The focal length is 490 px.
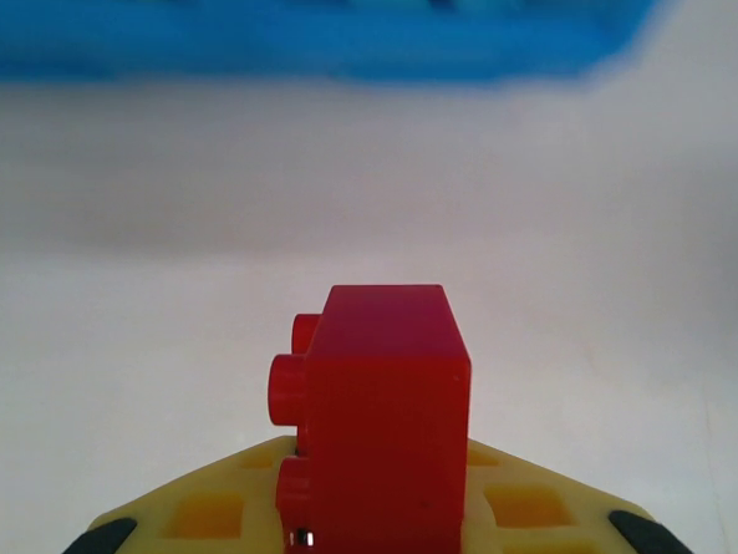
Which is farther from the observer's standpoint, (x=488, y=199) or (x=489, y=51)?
(x=488, y=199)

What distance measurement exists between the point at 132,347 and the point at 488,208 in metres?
0.171

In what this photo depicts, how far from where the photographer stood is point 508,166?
9.45 inches

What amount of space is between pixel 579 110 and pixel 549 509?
0.771 feet

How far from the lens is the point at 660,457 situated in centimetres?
25.4

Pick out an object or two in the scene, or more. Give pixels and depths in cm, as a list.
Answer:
- tray (275, 45): 16.4 cm
- red lego (382, 417): 5.5 cm

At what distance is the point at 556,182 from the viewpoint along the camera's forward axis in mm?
246

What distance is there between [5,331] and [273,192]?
11.9 centimetres

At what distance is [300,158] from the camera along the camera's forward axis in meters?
0.217

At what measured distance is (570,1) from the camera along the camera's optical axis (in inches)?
8.00

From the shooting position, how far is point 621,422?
0.249 meters

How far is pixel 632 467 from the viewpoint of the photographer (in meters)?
0.250

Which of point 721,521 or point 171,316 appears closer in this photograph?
point 171,316

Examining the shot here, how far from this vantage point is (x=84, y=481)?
19.2 cm

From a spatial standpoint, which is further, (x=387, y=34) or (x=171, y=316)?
(x=171, y=316)

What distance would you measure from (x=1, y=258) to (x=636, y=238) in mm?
292

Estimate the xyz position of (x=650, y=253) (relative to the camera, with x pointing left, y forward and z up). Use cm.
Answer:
(-14.8, 25.7, 1.2)

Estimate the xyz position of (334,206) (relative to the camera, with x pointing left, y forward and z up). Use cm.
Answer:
(1.6, 21.9, 3.2)
